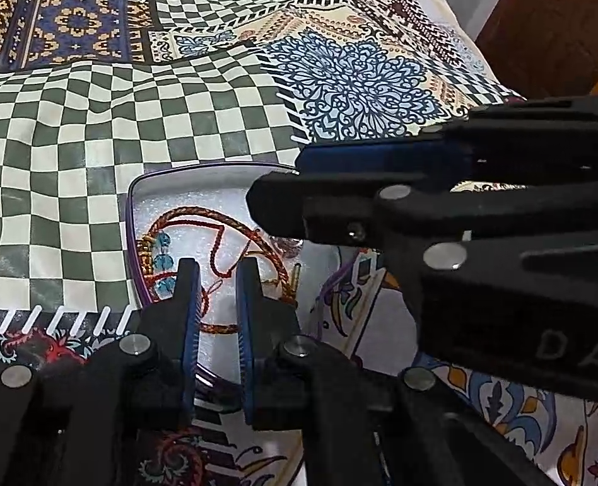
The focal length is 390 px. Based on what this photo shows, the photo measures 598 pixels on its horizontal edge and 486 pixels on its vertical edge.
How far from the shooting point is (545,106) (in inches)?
4.52

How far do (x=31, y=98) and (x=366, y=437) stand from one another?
21.9 centimetres

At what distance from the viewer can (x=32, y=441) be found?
5.2cm

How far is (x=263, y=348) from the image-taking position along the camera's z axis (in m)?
0.087

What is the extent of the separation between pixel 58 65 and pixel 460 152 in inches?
10.26

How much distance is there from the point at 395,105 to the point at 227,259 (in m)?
0.176

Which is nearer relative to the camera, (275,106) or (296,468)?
(296,468)

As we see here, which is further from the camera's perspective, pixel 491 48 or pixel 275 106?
pixel 491 48

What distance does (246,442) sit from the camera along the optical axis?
0.457 ft

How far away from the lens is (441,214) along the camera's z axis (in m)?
0.070

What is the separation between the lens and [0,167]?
5.52 inches

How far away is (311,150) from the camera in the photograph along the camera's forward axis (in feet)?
0.423

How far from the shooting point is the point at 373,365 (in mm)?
162

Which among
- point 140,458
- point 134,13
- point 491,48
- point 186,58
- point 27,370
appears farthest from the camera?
point 491,48

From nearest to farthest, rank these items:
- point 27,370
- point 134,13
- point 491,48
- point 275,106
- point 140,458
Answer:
point 27,370
point 140,458
point 275,106
point 134,13
point 491,48

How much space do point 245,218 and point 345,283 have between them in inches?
2.44

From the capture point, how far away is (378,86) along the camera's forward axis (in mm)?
268

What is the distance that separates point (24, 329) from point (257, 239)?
0.104 meters

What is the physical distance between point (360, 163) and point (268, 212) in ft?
0.111

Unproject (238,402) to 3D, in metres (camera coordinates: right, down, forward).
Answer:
(-0.022, 0.068, 0.152)

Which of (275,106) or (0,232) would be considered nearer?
(0,232)

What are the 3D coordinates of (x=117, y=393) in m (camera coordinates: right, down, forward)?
(-0.033, 0.031, 0.065)

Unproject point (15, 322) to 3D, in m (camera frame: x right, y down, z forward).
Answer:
(-0.110, 0.038, 0.123)
